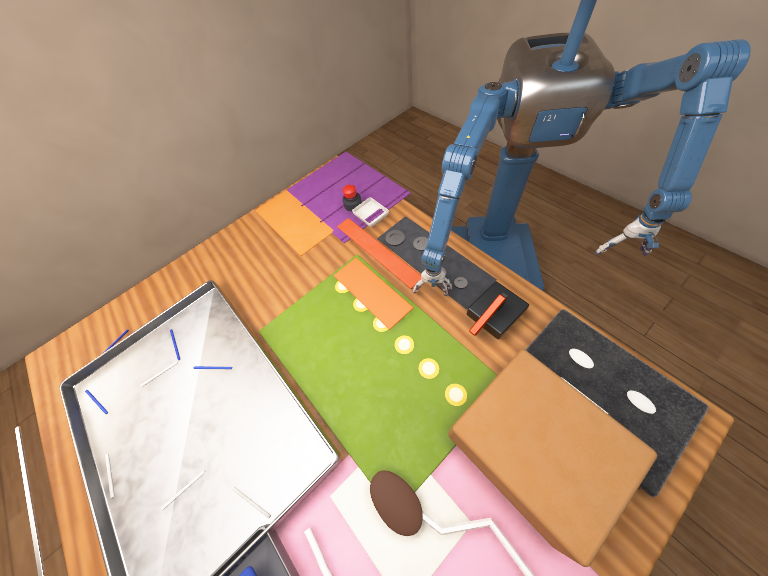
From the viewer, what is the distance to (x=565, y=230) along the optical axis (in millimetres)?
2253

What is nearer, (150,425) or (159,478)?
(159,478)

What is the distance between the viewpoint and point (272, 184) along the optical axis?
275.1 centimetres

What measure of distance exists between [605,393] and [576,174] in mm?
2133

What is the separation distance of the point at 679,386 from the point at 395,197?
1.37 metres

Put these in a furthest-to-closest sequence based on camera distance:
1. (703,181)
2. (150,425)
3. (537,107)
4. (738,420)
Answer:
(703,181)
(738,420)
(150,425)
(537,107)

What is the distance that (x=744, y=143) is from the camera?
1.66 metres

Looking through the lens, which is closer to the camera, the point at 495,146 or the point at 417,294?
the point at 417,294

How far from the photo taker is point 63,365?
1313 millimetres

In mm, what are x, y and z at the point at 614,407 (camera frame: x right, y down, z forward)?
(745, 386, 965)

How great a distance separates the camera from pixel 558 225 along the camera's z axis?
2284mm

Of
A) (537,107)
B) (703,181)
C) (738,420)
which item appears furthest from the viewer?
(703,181)

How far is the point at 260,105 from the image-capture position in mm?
2283

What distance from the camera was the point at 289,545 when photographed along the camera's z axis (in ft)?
2.95

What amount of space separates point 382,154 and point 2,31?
2.36 m

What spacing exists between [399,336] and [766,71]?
7.242 feet

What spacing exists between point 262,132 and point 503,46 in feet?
6.48

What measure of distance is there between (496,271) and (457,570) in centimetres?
102.4

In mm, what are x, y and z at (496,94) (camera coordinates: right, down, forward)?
(383, -658, 1016)

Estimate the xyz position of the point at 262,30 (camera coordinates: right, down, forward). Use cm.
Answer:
(-81.9, -173.5, 201.3)

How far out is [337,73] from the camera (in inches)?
99.97

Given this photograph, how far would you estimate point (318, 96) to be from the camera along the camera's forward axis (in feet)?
8.36

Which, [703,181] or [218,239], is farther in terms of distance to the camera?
[703,181]
